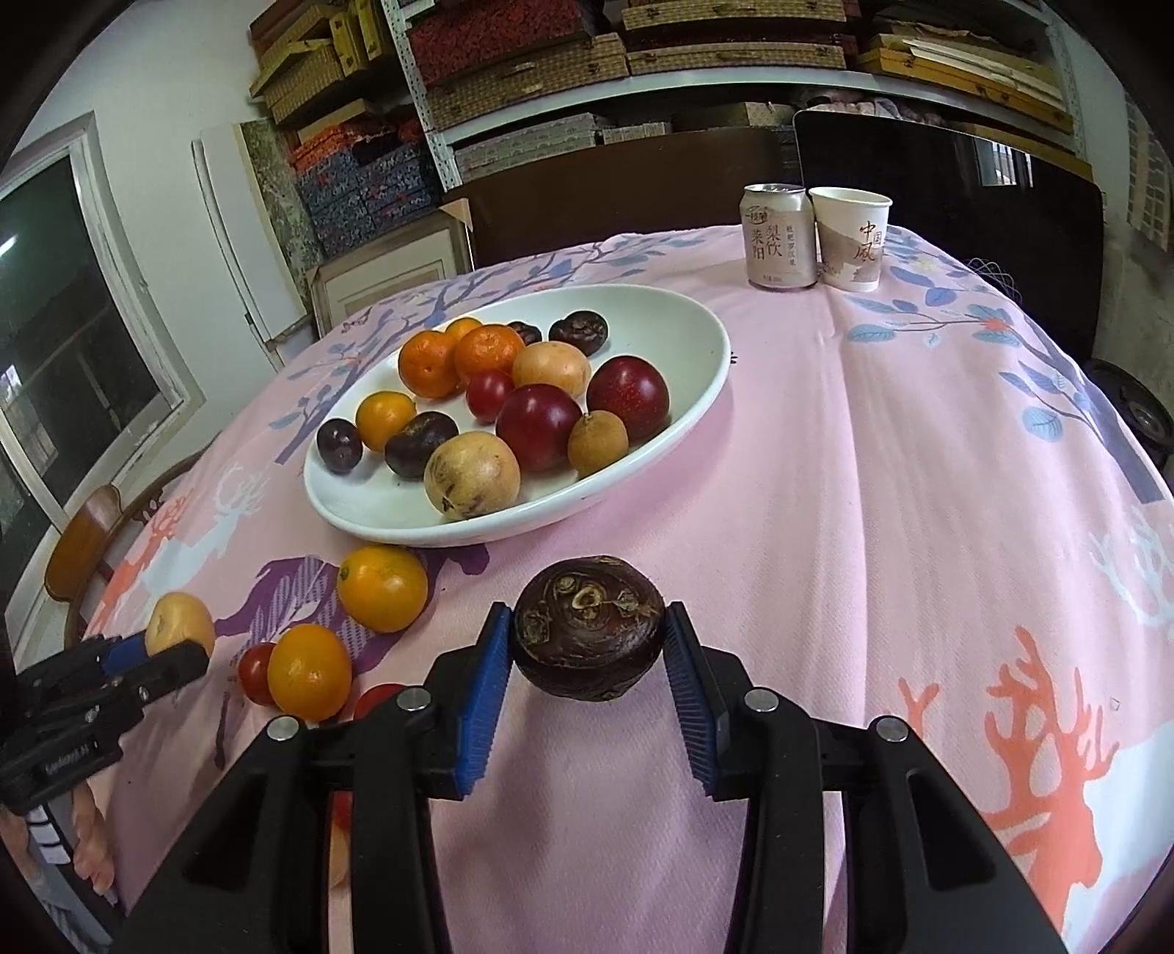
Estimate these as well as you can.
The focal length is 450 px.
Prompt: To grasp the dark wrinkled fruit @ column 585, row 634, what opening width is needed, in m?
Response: 0.037 meters.

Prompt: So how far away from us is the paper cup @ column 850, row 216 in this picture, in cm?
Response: 25.3 centimeters.

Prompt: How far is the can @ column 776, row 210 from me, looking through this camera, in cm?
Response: 27.9 centimeters.

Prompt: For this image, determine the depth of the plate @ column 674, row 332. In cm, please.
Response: 26.1 centimeters.

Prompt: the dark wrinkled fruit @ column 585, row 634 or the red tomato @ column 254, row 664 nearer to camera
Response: The dark wrinkled fruit.

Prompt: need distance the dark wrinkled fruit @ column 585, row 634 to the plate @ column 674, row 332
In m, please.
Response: 0.214 meters.

